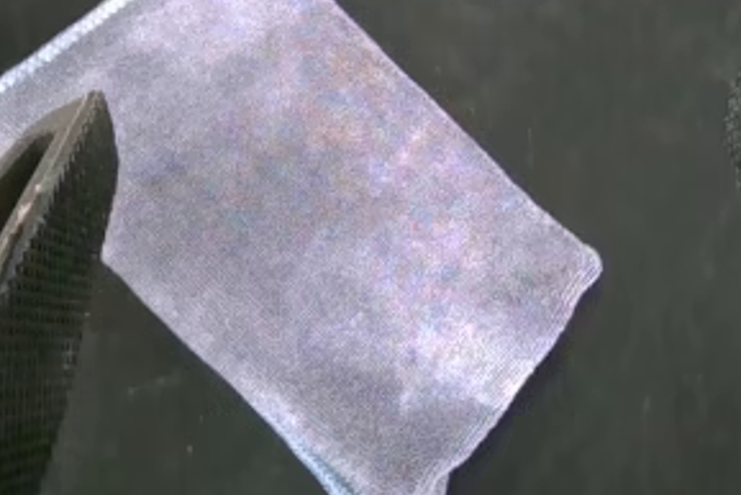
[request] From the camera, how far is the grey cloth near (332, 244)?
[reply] 25.4 cm.
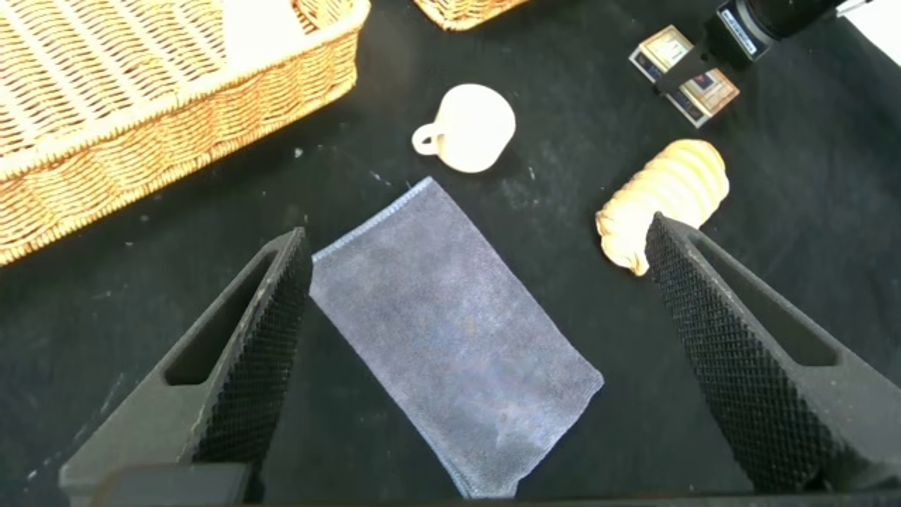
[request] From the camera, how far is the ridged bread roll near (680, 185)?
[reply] 34.9 cm.
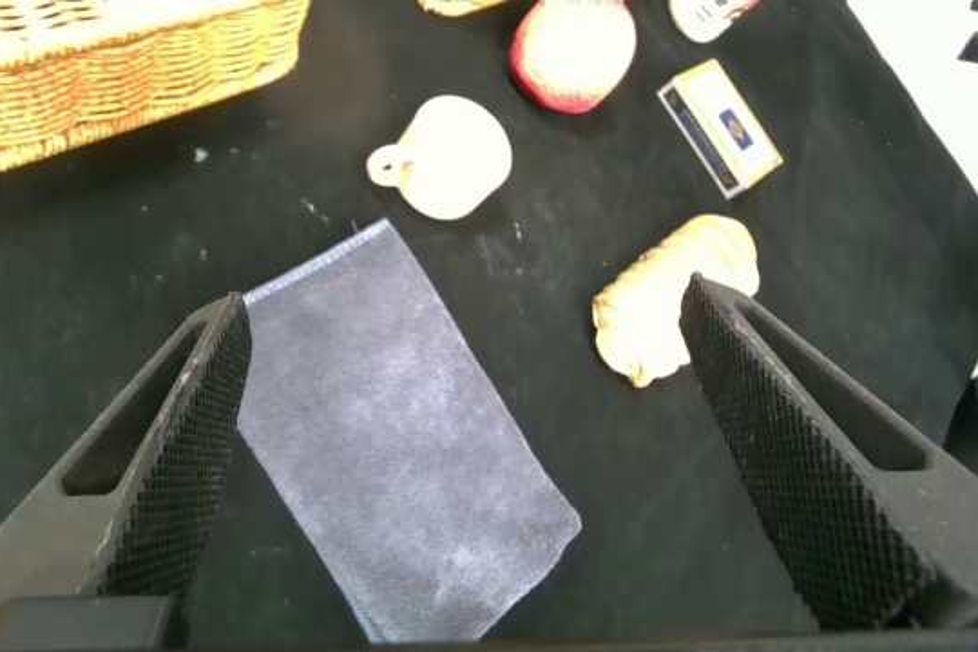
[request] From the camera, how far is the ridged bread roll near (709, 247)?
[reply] 35.8 cm.
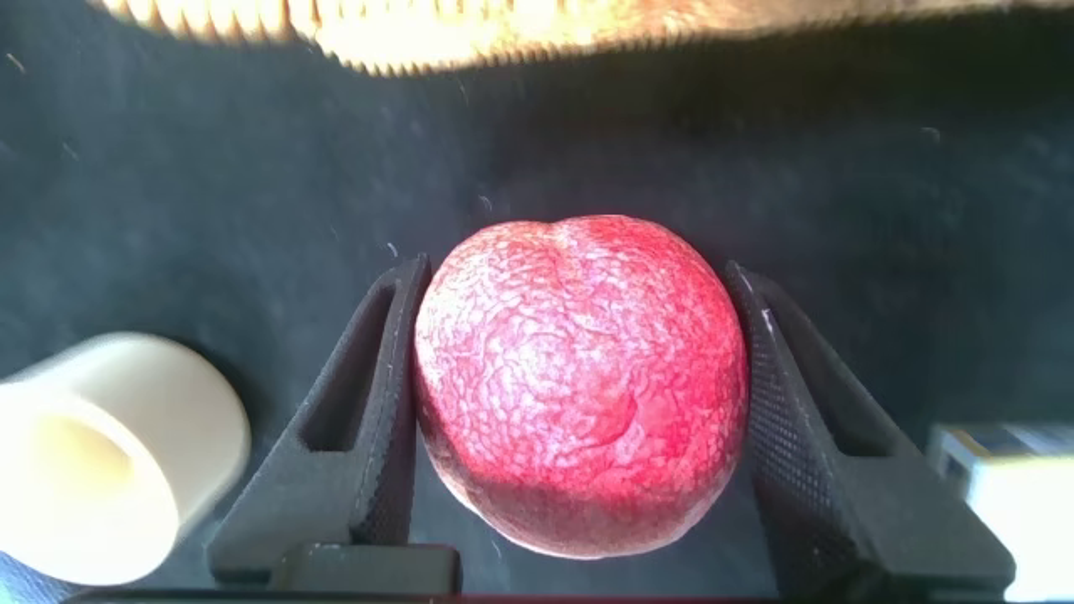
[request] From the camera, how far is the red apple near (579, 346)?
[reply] 8.8 cm.
